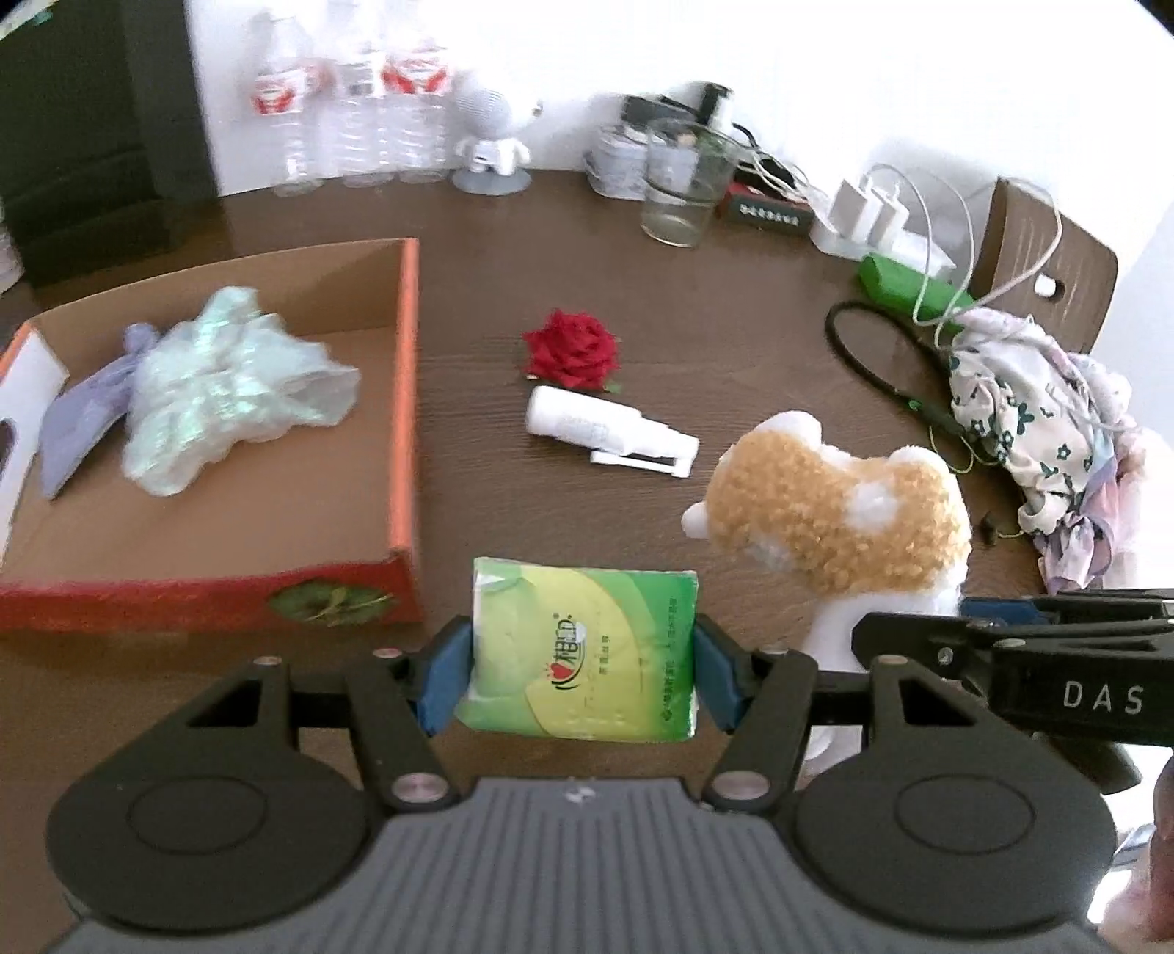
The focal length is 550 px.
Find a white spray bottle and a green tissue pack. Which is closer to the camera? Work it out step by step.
White spray bottle: pixel (608, 434), depth ≈ 30.6 cm
Green tissue pack: pixel (582, 649), depth ≈ 13.8 cm
Comparison: 13.8 < 30.6
Closer: green tissue pack
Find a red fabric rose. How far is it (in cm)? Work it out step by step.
Location: (573, 348)
Edge pixels: (525, 346), (618, 356)
Apparent span = √((618 - 525)² + (356 - 346)²) = 94 px
Actual span ≈ 6.0 cm
Depth = focal length × actual span / apparent span = 550 × 6.0 / 94 = 35.1 cm
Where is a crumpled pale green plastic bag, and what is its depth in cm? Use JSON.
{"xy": [227, 388], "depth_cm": 25.6}
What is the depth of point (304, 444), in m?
0.295
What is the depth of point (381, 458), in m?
0.298
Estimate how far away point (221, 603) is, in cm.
19.3
